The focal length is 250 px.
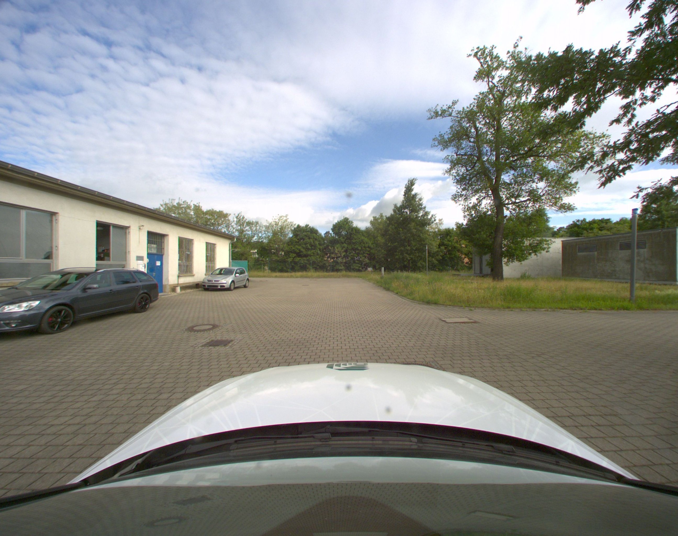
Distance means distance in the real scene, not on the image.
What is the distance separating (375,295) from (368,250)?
4145cm

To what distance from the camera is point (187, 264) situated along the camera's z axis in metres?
16.1

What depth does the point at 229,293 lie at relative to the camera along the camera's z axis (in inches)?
519

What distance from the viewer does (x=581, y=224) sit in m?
53.2

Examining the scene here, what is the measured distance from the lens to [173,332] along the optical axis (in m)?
6.24

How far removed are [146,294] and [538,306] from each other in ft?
43.7

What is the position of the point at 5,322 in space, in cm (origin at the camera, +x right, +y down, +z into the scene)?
(-691, 112, 519)

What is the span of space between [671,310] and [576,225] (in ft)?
202

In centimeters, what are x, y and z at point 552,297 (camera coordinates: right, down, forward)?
(768, 112, 932)

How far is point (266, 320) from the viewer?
7527mm

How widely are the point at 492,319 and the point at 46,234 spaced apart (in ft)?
45.8

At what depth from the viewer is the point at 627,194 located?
433 centimetres

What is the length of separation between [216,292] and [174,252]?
11.1ft

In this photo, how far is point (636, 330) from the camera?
5542 mm

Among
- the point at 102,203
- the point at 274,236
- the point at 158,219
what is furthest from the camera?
the point at 274,236

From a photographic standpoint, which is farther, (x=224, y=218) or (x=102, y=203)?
(x=224, y=218)

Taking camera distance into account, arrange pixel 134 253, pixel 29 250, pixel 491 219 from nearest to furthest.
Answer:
1. pixel 29 250
2. pixel 134 253
3. pixel 491 219

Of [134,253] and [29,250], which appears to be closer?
[29,250]

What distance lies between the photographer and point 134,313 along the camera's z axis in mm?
8346

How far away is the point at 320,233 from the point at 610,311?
48.8 m

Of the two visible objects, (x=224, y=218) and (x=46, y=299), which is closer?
(x=46, y=299)

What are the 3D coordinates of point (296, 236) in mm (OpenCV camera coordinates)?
(-10033, -6215, 53709)

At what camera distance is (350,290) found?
15.2 metres
